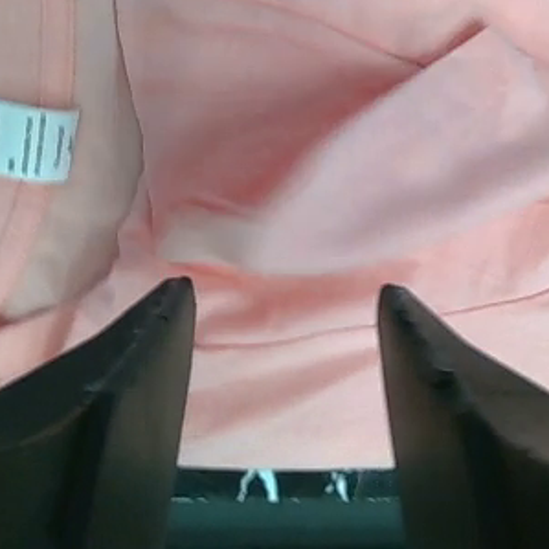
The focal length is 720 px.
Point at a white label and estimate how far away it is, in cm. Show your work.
Position in the image: (21, 144)
Edge pixels: (13, 179), (26, 104)
Apparent span = sqrt((26 - 13)^2 + (179 - 104)^2) = 76 px
Real span: about 2.5 cm
Distance from the camera = focal length * real span / apparent span = 720 * 2.5 / 76 = 23.7 cm
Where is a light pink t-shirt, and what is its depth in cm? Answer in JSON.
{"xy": [347, 81], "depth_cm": 27.1}
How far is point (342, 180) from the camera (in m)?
0.278
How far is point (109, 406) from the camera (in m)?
0.083
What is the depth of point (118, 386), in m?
0.088
